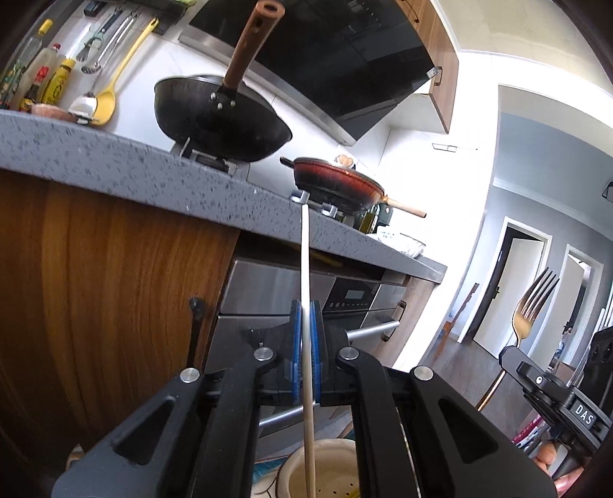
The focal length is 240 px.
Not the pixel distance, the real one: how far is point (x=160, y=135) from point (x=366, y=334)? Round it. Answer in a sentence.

As the crow flies, point (x=160, y=135) to point (x=366, y=334) is 80 centimetres.

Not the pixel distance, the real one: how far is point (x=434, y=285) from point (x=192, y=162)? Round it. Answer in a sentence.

As the crow flies, point (x=434, y=285) to point (x=192, y=162) is 112 centimetres.

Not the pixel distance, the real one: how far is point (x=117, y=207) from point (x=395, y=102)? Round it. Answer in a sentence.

As the crow flies, point (x=117, y=207) to point (x=395, y=102) is 113 centimetres.

